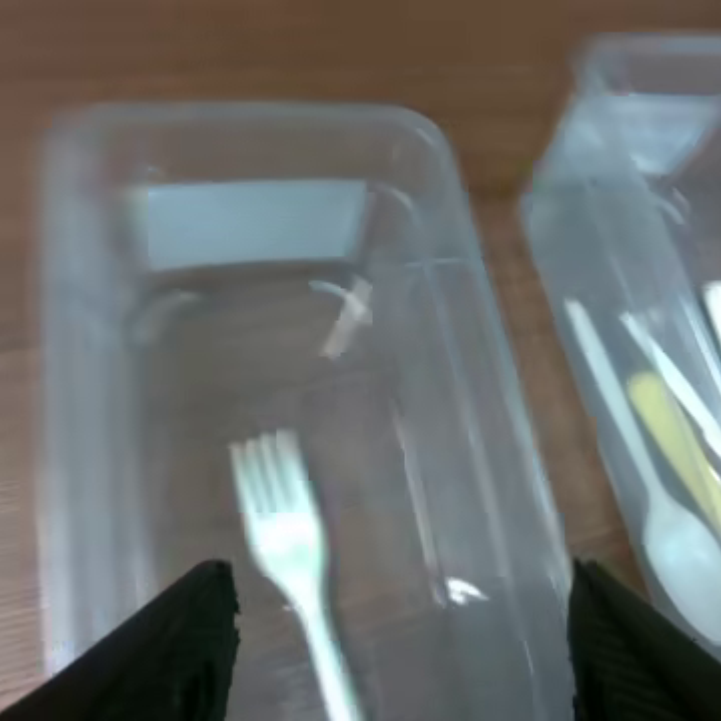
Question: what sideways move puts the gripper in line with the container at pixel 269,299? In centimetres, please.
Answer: 6.2 left

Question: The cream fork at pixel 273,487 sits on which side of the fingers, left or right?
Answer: left

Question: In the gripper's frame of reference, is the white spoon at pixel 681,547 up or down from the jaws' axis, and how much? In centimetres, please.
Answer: 13.4 down

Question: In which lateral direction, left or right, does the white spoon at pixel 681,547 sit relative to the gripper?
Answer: right

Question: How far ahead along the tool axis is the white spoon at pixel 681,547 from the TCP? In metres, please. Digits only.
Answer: 0.158

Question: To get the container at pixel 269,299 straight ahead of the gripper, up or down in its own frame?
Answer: down

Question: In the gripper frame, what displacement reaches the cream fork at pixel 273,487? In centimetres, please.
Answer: 5.4 left; 9.3 down; 14.8 forward

